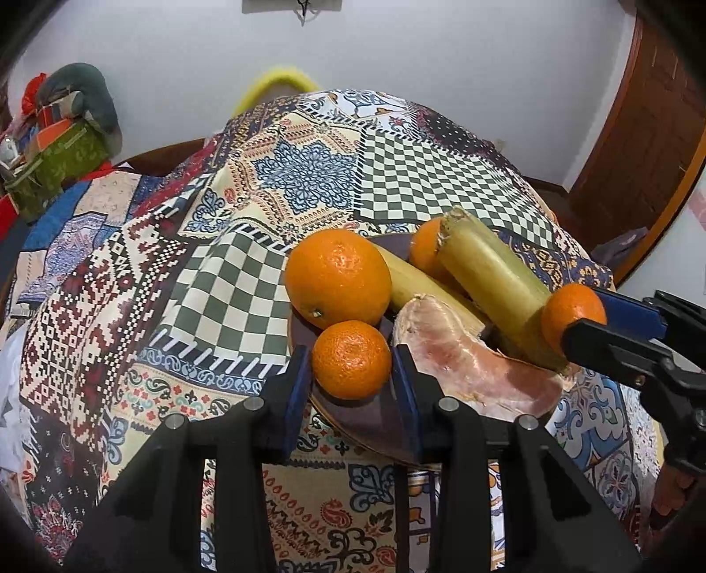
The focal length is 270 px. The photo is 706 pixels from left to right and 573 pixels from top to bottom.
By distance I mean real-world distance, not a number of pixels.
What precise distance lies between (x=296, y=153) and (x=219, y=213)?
0.440ft

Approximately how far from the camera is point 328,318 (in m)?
0.143

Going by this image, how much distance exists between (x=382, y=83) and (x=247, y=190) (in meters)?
1.148

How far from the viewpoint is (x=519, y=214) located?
11.08 inches

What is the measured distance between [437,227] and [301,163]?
20.2cm

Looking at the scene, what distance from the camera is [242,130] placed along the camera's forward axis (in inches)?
14.36

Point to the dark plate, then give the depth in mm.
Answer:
(376, 423), 124 mm

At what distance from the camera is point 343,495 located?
0.105 m

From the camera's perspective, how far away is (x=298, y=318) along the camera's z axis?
16.3 cm

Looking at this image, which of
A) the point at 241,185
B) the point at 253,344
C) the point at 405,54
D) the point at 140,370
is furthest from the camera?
the point at 405,54

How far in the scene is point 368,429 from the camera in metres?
0.119

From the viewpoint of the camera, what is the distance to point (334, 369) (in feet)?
0.351

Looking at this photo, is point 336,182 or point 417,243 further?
point 336,182

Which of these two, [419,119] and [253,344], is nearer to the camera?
[253,344]

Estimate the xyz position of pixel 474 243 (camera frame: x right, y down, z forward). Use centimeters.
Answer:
(6.3, -2.1, 13.0)

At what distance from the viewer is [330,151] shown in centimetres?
31.7

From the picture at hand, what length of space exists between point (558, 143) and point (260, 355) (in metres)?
2.159

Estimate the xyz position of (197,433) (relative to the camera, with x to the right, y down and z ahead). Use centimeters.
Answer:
(-4.5, 4.3, 6.0)
